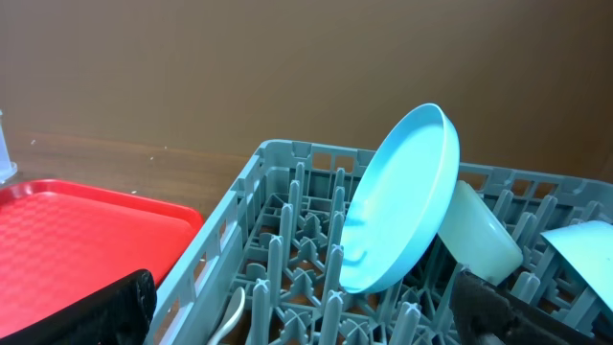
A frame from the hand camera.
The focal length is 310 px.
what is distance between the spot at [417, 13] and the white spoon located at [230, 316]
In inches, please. I get 20.0 inches.
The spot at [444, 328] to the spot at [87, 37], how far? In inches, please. roughly 28.3 inches
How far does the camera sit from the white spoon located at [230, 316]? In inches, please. 10.7 inches.
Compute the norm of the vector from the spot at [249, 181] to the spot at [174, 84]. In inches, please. About 13.4 inches apart.
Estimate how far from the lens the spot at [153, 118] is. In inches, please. The depth is 24.6 inches.
